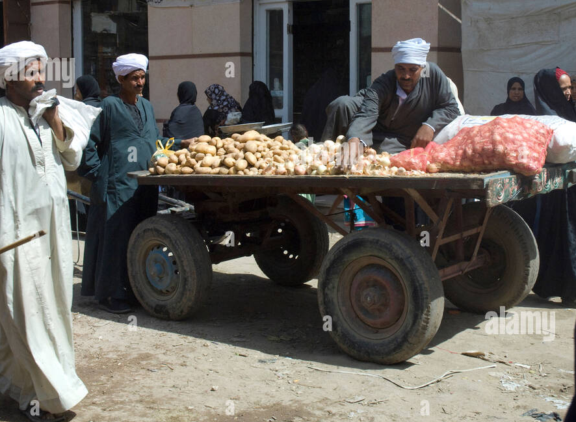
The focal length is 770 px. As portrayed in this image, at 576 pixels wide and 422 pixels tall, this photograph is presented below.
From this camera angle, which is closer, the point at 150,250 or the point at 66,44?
the point at 150,250

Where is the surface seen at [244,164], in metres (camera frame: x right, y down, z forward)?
(-0.30, -0.32, 5.33)

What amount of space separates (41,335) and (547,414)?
8.50ft

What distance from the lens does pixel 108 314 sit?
5989 millimetres

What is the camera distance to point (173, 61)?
1114 cm

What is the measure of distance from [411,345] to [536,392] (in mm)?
725

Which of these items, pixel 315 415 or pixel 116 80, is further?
pixel 116 80

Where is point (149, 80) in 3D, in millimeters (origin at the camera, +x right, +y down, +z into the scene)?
(-2082, -1956, 11605)

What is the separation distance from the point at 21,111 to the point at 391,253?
2158mm

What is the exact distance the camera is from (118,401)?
13.8 feet

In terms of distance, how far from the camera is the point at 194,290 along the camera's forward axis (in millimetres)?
5506

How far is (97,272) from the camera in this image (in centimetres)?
607

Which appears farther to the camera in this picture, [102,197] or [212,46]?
[212,46]

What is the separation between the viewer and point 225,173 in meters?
5.35

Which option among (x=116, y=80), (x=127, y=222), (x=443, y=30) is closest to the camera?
(x=127, y=222)

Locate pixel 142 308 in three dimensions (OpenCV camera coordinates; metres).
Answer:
(-1.15, 0.77, 6.15)

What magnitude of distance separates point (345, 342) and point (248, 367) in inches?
23.9

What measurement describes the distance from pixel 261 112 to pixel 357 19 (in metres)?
1.68

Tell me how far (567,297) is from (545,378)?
5.55ft

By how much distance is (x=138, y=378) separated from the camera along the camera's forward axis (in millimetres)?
4572

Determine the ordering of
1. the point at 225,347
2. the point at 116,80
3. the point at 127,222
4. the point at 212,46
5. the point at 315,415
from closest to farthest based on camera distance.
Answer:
1. the point at 315,415
2. the point at 225,347
3. the point at 127,222
4. the point at 212,46
5. the point at 116,80

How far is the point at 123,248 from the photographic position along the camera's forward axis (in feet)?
19.7

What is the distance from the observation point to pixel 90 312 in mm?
6032
